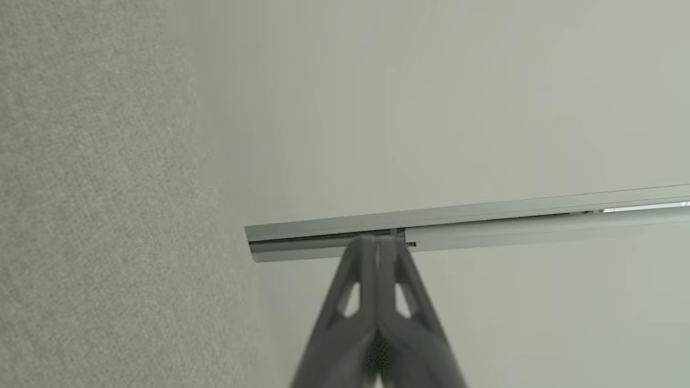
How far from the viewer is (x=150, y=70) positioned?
309 mm

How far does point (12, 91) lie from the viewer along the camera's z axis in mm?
200

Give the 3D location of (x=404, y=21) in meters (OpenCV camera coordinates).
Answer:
(0.077, -0.218, 0.631)

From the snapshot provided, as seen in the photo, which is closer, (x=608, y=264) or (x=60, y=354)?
(x=60, y=354)

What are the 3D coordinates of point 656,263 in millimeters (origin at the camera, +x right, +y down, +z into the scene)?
(475, 106, 706)

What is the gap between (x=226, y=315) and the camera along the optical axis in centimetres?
36.3

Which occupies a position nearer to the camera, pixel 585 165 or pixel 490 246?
pixel 585 165

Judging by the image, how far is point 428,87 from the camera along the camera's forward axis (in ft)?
2.161

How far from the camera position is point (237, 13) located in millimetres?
653

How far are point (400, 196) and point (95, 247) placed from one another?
1.733 feet

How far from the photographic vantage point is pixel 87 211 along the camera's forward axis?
23.1 cm

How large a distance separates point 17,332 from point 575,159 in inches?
26.27

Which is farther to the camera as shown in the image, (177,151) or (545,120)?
(545,120)

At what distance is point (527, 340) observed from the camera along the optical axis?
0.781 metres

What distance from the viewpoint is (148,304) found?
26.6 cm

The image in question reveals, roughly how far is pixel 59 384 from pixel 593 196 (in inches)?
26.61

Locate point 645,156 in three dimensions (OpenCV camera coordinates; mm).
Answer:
(422, -54, 660)

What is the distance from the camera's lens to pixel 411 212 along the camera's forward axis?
0.730m

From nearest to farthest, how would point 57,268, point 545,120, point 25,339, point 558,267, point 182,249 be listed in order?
point 25,339, point 57,268, point 182,249, point 545,120, point 558,267

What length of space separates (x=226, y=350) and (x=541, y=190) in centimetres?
51.8

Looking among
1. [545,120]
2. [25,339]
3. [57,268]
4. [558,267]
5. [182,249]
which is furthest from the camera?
[558,267]

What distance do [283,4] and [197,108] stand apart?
12.83 inches

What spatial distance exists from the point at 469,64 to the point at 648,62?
0.764 ft
